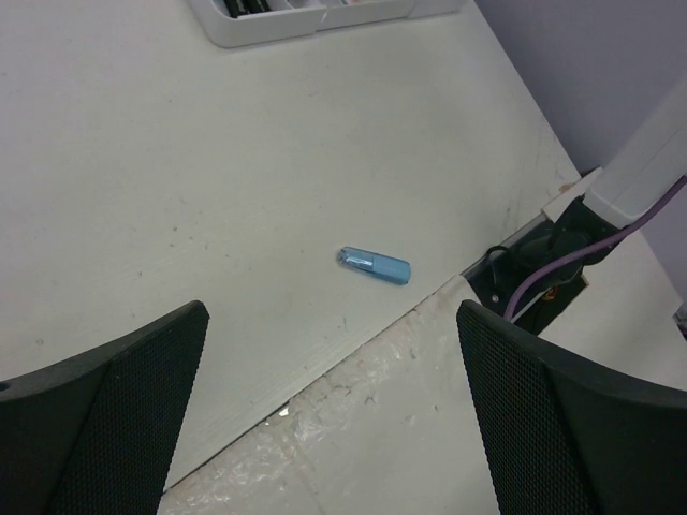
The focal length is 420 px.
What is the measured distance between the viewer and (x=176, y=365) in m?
0.12

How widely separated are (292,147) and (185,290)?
0.19 m

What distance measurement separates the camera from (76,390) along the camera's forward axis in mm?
80

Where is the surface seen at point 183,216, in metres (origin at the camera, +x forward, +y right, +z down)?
(0.383, -0.154, -0.041)

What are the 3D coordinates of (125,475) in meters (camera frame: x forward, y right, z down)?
(0.095, -0.051, 0.049)

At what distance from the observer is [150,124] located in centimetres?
39.3

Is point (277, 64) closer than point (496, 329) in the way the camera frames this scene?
No

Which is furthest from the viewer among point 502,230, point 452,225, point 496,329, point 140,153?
point 502,230

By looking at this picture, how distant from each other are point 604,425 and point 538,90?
0.78m

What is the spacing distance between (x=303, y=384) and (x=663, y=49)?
0.66 metres

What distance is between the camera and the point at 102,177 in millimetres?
361

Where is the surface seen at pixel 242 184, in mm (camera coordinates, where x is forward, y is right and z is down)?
(418, -108, -76)

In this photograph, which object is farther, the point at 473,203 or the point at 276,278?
the point at 473,203

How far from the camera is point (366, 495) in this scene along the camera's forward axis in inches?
14.98

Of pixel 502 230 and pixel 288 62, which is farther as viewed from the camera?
pixel 502 230

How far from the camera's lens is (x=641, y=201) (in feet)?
1.28

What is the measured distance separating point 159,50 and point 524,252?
1.522ft

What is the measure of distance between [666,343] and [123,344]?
0.79 meters

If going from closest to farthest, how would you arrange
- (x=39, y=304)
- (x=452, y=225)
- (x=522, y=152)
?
(x=39, y=304) → (x=452, y=225) → (x=522, y=152)

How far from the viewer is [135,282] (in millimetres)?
351

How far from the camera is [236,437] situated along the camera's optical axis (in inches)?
13.89

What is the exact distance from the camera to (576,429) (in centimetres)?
7.7

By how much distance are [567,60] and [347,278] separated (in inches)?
21.45
